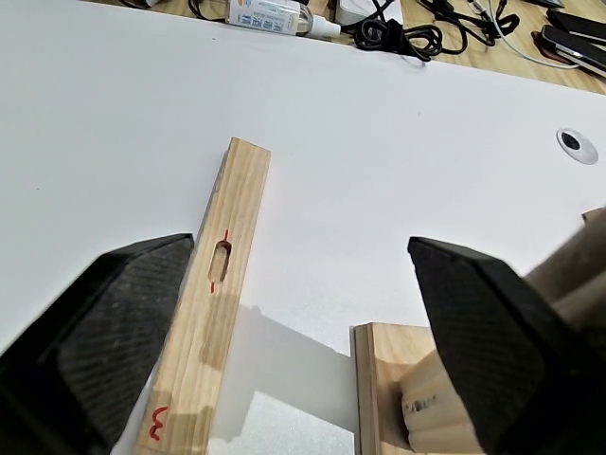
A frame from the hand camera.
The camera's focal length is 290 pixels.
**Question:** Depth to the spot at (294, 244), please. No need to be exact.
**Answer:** The camera is 24 centimetres from the spot at (294, 244).

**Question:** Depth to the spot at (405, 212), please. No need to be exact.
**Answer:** The camera is 27 centimetres from the spot at (405, 212).

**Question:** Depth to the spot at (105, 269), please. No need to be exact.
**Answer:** The camera is 6 centimetres from the spot at (105, 269).

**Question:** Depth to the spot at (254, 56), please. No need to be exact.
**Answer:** The camera is 34 centimetres from the spot at (254, 56).

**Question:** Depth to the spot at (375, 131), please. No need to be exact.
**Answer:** The camera is 32 centimetres from the spot at (375, 131).

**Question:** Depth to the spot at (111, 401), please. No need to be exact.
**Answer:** The camera is 6 centimetres from the spot at (111, 401).

